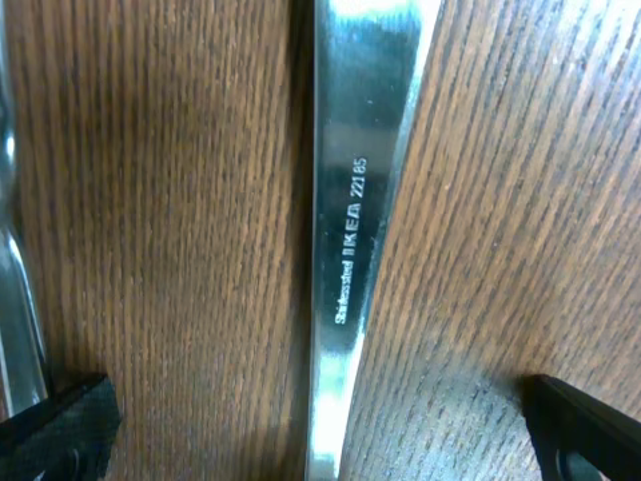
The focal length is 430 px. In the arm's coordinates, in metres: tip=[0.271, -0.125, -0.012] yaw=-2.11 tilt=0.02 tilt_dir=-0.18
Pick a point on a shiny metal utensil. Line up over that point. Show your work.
Shiny metal utensil: pixel (371, 32)
Going straight down, the gripper lands at: (315, 397)
Offset right in the image ≈ 0.008 m
Offset up in the image ≈ 0.072 m
Image right, in the arm's axes = (cos(yaw), sin(yaw)) = (cos(-2.11), sin(-2.11)) = (-0.513, -0.858)
Image up, in the arm's axes = (-sin(yaw), cos(yaw)) = (0.858, -0.513)
Move = offset right * image right + offset up * image up = 0.008 * (-0.513, -0.858) + 0.072 * (0.858, -0.513) = (0.058, -0.044) m
Goal = tip + move = (0.271, -0.125) + (0.058, -0.044) = (0.329, -0.169) m
Distance to move = sqrt(0.058^2 + (-0.044)^2) = 0.073 m
Already lined up (within 0.02 m)? 0.073 >= 0.02, so no
